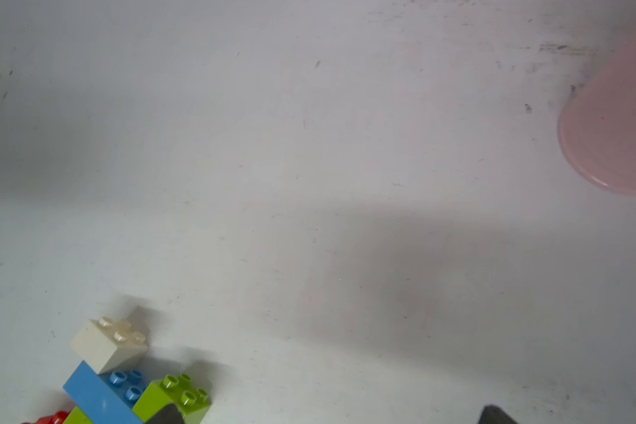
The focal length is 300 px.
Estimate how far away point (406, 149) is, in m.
0.247
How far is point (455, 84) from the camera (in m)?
0.260
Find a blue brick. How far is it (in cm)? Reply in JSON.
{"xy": [105, 395], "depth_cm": 18.3}
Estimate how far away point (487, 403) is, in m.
0.196
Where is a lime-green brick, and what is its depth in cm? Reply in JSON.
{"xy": [173, 390], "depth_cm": 18.7}
